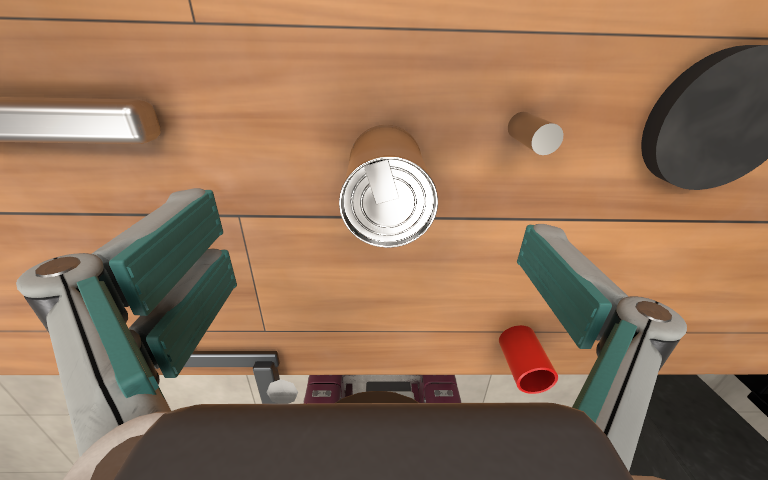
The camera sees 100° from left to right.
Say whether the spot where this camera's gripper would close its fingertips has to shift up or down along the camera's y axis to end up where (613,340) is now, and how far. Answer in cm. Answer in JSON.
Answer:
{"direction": "down", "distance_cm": 2.3}

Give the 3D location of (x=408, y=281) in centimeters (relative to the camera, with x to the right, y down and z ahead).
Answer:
(2.4, 4.1, 32.3)

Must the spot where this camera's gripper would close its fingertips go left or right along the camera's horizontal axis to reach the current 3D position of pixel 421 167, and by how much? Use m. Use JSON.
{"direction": "right", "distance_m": 0.024}

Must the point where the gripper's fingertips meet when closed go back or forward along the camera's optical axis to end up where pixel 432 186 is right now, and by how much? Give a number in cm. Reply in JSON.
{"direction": "forward", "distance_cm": 5.0}

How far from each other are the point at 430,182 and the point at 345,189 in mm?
48

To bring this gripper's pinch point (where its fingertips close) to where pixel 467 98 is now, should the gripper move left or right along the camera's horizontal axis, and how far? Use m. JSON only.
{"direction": "right", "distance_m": 0.065}

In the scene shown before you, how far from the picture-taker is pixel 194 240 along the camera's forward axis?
0.354 feet

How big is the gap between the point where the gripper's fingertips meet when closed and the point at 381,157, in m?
0.06

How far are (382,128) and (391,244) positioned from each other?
9.2 centimetres

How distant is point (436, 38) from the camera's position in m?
0.22

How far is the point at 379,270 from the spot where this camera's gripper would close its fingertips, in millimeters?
185

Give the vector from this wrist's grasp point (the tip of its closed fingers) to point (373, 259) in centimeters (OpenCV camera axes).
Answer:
(-0.7, 1.8, 17.6)

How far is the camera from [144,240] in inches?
3.45

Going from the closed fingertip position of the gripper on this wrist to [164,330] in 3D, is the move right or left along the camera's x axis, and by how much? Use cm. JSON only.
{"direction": "left", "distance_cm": 6.1}

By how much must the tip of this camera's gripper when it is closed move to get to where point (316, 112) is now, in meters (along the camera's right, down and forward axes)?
(-0.047, -0.096, 0.109)

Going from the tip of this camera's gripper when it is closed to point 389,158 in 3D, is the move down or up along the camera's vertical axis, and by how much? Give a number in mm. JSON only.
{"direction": "up", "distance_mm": 44}

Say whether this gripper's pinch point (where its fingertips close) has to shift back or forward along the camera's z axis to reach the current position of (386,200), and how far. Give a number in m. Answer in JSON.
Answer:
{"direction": "forward", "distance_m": 0.055}

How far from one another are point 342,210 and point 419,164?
52 mm

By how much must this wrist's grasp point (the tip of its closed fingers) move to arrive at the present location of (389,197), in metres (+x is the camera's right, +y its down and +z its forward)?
(0.007, -0.025, 0.055)

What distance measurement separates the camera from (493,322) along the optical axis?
1.160 feet
